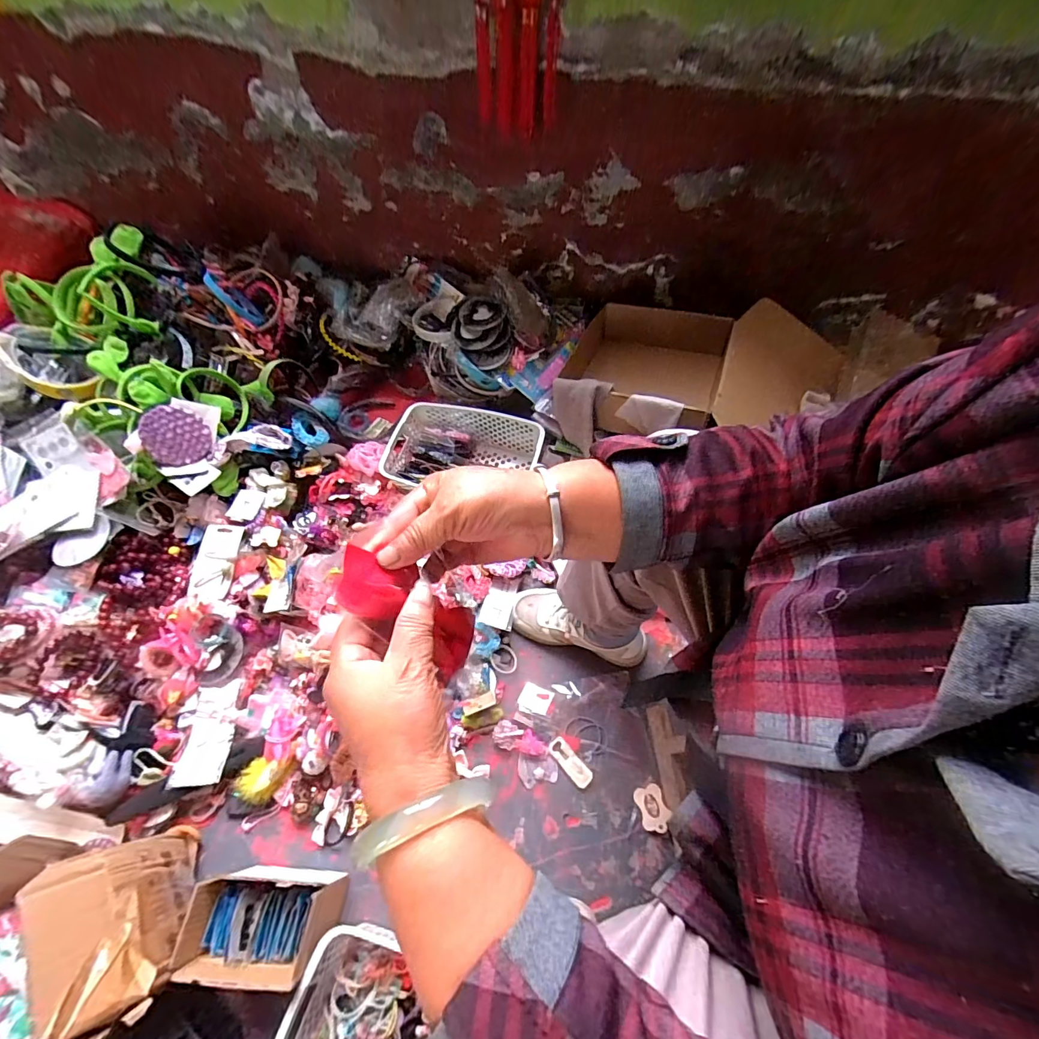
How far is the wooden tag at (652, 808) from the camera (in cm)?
65.6
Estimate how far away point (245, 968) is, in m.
0.514
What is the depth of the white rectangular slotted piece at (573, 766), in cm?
68.9
